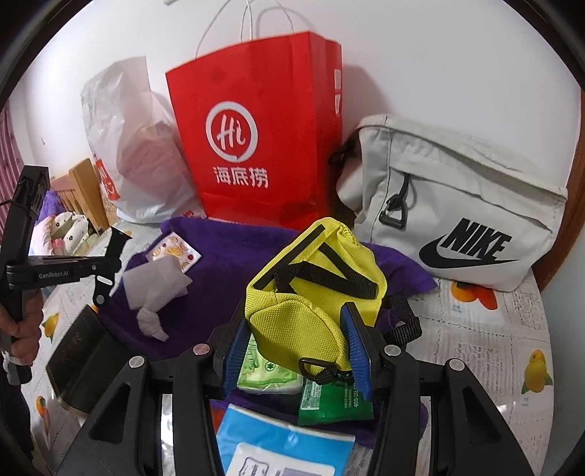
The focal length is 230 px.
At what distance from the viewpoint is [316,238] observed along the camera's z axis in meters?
0.143

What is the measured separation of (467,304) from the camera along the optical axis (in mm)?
225

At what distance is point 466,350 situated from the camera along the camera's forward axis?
18.3 cm

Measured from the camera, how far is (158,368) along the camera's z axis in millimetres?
66

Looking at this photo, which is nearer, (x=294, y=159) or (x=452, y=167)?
(x=452, y=167)

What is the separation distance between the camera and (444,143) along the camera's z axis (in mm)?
181

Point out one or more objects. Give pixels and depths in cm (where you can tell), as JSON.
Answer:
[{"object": "purple towel", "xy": [227, 264], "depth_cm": 29.7}, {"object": "blue pack", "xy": [285, 443], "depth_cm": 10.2}, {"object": "red paper bag", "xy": [256, 147], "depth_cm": 25.7}, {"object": "green packs", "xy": [271, 370], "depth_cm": 17.0}, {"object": "yellow pouch", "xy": [314, 293], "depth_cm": 12.2}, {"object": "dark book", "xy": [80, 355]}]

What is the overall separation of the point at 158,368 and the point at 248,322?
48 mm

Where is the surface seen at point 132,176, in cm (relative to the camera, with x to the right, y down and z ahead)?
(-27.5, -12.2, 28.8)

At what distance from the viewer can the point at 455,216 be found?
201mm

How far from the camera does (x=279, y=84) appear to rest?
19.6cm

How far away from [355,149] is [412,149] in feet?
0.334

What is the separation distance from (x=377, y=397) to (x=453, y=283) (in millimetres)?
266

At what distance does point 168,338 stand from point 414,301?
0.293 meters

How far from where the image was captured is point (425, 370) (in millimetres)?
66

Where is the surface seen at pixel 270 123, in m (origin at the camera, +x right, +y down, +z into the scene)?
(-0.031, -0.145, 0.230)

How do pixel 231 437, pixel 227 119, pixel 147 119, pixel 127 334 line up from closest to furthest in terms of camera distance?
pixel 231 437, pixel 127 334, pixel 227 119, pixel 147 119

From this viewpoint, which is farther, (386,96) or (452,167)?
(386,96)
